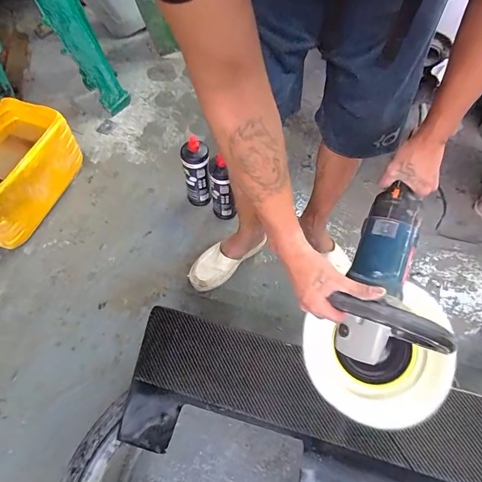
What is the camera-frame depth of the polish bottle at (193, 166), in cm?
108.2
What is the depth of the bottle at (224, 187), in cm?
105.5
